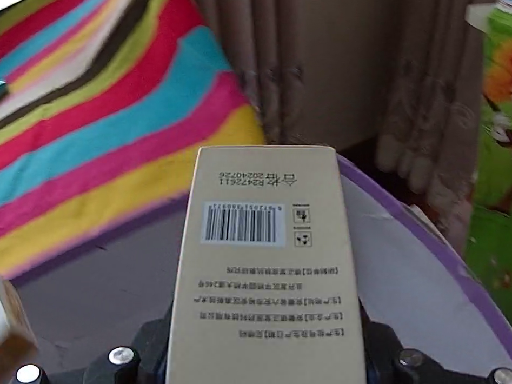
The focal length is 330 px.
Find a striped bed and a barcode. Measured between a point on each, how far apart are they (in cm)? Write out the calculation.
Striped bed: pixel (47, 86), depth ≈ 36.8 cm
Barcode: pixel (243, 224), depth ≈ 10.6 cm
Difference across the image ≈ 35.6 cm
Depth difference = 36.8 − 10.6 = 26.2 cm
Distance = √(difference across the image² + depth difference²) = √(35.6² + 26.2²) = 44.2 cm
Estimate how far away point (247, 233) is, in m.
0.104
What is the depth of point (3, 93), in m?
0.387
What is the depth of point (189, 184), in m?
0.234
